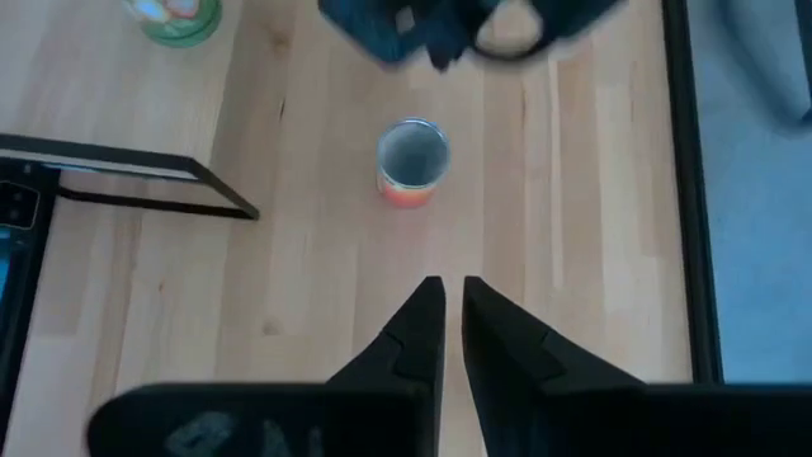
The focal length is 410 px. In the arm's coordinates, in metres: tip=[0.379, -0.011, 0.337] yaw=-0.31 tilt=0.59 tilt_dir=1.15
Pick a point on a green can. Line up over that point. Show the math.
Green can: pixel (179, 23)
Going straight down, the gripper lands at: (389, 316)
Error right in the picture ≈ -0.169 m
Error up in the picture ≈ 0.213 m
Picture right, in the arm's axes = (cos(yaw), sin(yaw)) = (cos(-0.31), sin(-0.31)) = (0.952, -0.305)
Picture up, in the arm's axes = (-sin(yaw), cos(yaw)) = (0.305, 0.952)
Move = error right × picture right + error up × picture up = -0.169 × (0.952, -0.305) + 0.213 × (0.305, 0.952) = (-0.096, 0.254) m
Goal = tip + move = (0.379, -0.011) + (-0.096, 0.254) = (0.283, 0.243) m
Distance to move = √((-0.096)² + 0.254²) = 0.272 m
Already lined up (within 0.02 m)? 0.272 ≥ 0.02, so no
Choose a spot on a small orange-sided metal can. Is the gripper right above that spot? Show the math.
Small orange-sided metal can: pixel (412, 145)
Going straight down, the gripper lands at: (389, 316)
Error right in the picture ≈ 0.016 m
Error up in the picture ≈ 0.159 m
Picture right, in the arm's axes = (cos(yaw), sin(yaw)) = (cos(-0.31), sin(-0.31)) = (0.952, -0.305)
Picture up, in the arm's axes = (-sin(yaw), cos(yaw)) = (0.305, 0.952)
Move = error right × picture right + error up × picture up = 0.016 × (0.952, -0.305) + 0.159 × (0.305, 0.952) = (0.064, 0.146) m
Goal = tip + move = (0.379, -0.011) + (0.064, 0.146) = (0.443, 0.135) m
Distance to move = √(0.064² + 0.146²) = 0.159 m
Lined up (within 0.02 m)? 0.159 ≥ 0.02, so no
